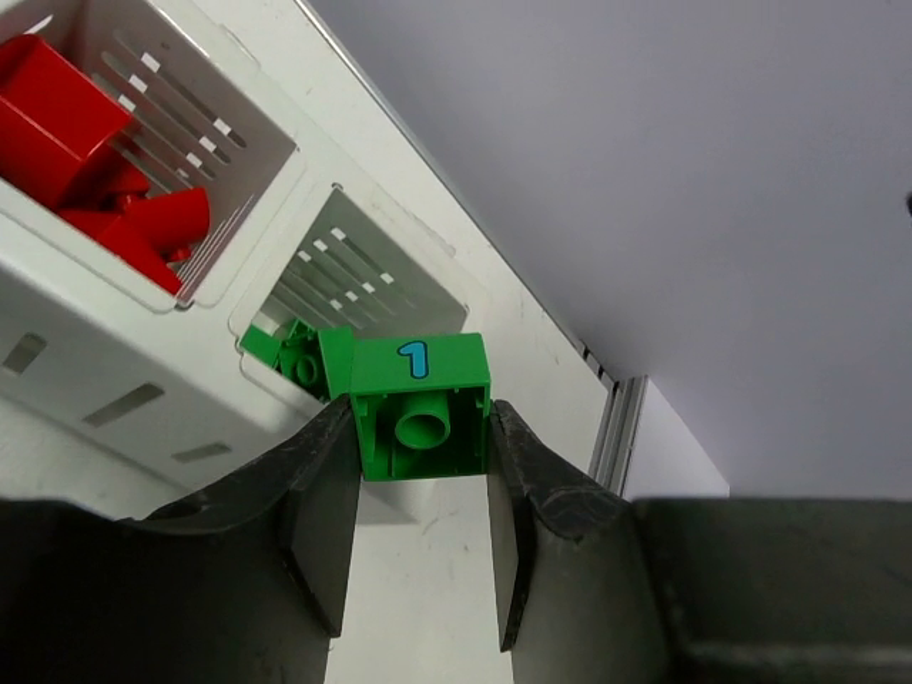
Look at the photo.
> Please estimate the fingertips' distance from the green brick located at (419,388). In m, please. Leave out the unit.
0.019
